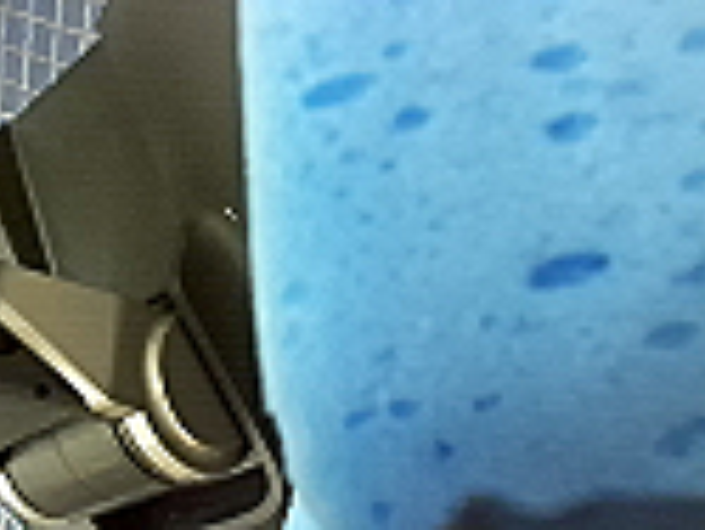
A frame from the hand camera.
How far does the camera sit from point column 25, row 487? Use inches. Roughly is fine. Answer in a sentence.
The camera is 13 in from point column 25, row 487.
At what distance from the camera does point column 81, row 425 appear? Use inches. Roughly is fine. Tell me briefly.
About 12 in from the camera.
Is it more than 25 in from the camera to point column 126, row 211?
No.
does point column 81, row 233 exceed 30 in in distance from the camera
No.
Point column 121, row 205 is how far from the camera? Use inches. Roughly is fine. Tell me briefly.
About 17 in from the camera.
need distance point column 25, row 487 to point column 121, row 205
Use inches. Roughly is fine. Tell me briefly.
Roughly 9 in.
